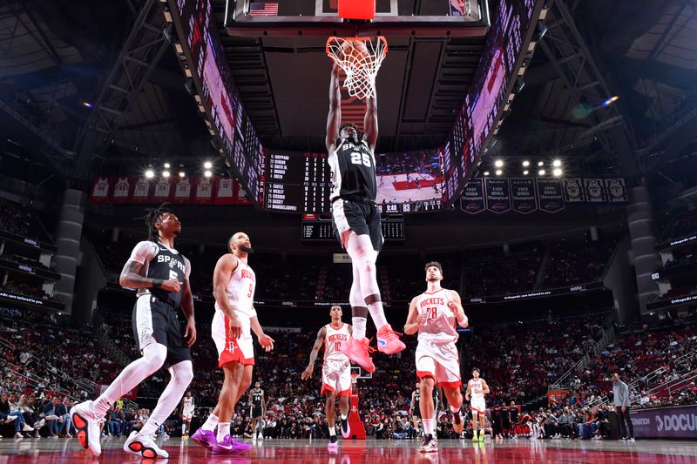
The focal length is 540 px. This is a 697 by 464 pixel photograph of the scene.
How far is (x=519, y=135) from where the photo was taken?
3009 centimetres

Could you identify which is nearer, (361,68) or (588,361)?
(361,68)

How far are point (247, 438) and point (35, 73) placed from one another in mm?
19218

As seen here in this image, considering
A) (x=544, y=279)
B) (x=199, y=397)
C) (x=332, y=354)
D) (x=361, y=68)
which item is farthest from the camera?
(x=544, y=279)

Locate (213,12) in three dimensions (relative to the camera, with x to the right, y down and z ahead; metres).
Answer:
(-3.33, -5.43, 13.28)

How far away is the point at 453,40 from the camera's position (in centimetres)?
1433

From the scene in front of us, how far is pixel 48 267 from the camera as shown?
2650cm

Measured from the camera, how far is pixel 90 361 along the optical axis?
79.0 ft

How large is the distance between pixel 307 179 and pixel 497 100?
7721 mm

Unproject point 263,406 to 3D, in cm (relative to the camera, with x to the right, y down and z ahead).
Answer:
(-268, 553, 1694)

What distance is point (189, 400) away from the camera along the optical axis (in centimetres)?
1852

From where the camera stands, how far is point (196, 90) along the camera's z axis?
38.4 feet

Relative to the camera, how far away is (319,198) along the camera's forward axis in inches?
724

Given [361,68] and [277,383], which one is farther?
[277,383]

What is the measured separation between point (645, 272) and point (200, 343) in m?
23.9

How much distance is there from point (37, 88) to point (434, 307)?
26.0 meters

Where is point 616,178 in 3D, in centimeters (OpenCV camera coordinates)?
(1362, -270, 2728)

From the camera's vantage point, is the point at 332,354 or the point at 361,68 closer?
the point at 361,68

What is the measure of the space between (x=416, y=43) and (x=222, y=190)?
1517 centimetres

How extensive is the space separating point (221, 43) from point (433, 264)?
989 cm

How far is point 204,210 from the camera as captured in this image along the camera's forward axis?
103 feet

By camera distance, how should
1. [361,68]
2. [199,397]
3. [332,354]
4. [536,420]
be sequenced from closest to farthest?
1. [361,68]
2. [332,354]
3. [536,420]
4. [199,397]

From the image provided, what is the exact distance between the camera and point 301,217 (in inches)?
1185
